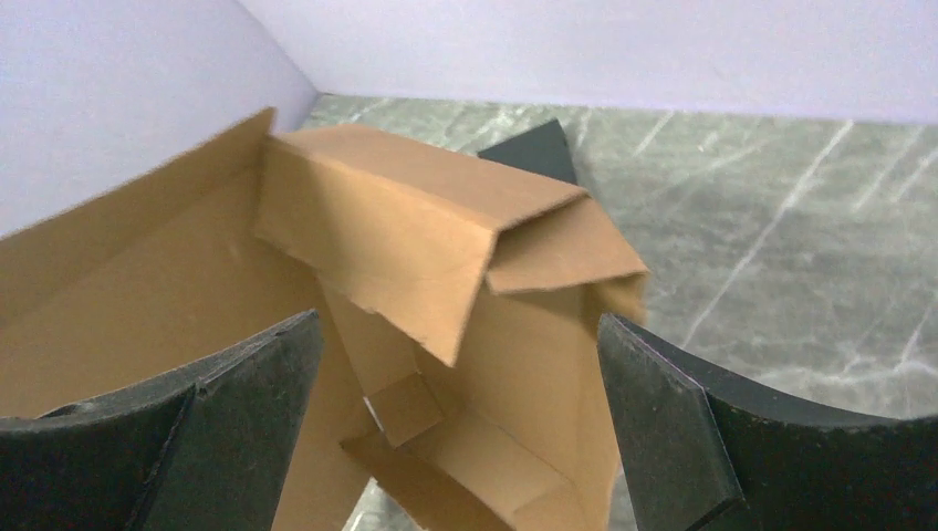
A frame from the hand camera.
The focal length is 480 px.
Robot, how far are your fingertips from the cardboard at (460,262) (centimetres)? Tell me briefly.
About 5.2 centimetres from the cardboard at (460,262).

